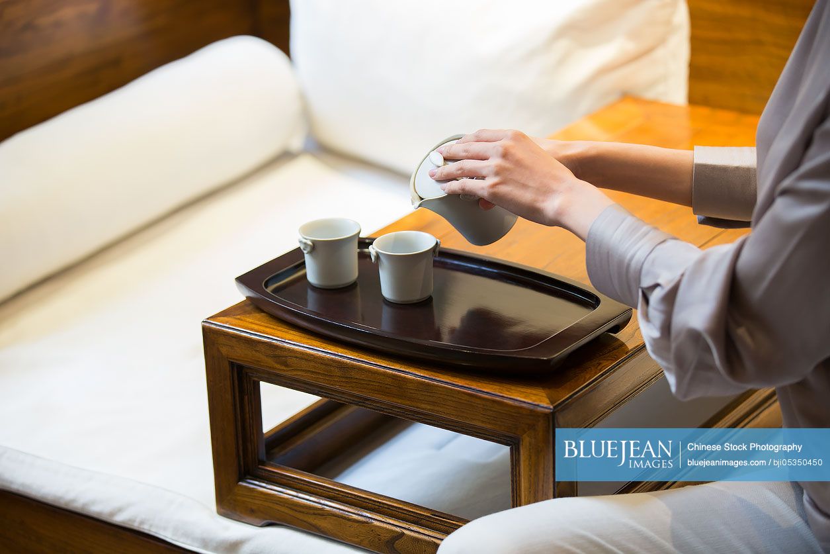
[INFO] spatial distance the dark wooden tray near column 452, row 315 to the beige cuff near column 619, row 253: 0.21 metres.
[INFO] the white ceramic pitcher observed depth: 1.37 metres.
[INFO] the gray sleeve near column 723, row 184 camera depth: 1.44 metres.
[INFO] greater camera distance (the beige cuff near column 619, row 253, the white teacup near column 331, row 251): The white teacup.
